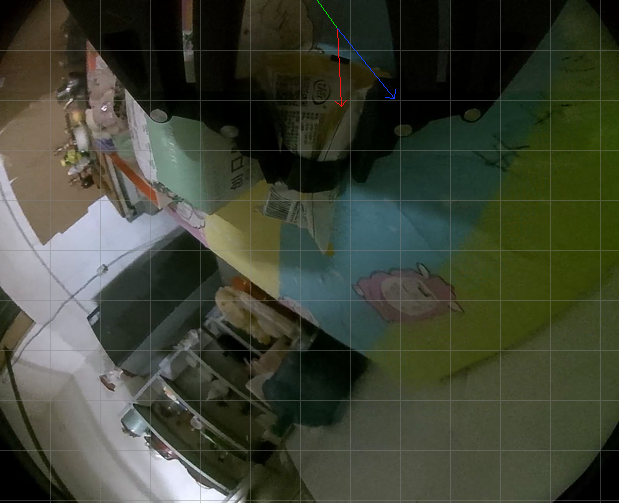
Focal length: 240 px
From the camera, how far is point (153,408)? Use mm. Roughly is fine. 1271 mm
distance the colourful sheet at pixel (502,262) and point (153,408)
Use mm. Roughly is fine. 2353 mm
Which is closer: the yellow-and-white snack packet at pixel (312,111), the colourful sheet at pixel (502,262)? the yellow-and-white snack packet
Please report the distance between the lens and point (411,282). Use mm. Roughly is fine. 156 mm
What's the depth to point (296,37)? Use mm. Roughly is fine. 88 mm
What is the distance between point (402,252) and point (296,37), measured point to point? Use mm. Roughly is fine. 140 mm
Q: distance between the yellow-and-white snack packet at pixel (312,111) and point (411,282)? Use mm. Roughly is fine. 127 mm
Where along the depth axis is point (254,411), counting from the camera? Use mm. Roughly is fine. 1428 mm
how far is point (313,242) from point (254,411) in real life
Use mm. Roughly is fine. 1873 mm
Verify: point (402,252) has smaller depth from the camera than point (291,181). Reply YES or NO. NO
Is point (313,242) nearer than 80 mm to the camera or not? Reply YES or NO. NO
